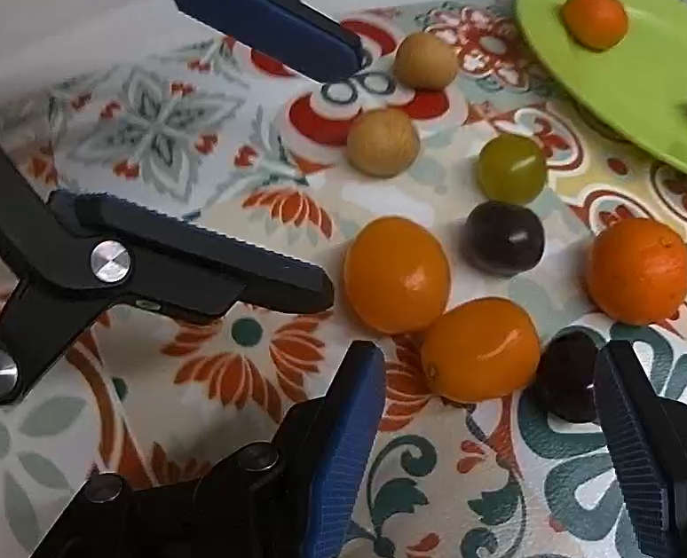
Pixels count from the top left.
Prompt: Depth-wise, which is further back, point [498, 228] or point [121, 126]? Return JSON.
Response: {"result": "point [121, 126]"}

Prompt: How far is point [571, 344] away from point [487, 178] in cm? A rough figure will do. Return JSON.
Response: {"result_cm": 8}

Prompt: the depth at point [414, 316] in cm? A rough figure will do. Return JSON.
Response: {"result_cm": 16}

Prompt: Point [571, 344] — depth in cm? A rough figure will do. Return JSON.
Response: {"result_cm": 16}

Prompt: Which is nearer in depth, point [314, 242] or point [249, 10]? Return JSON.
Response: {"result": "point [249, 10]"}

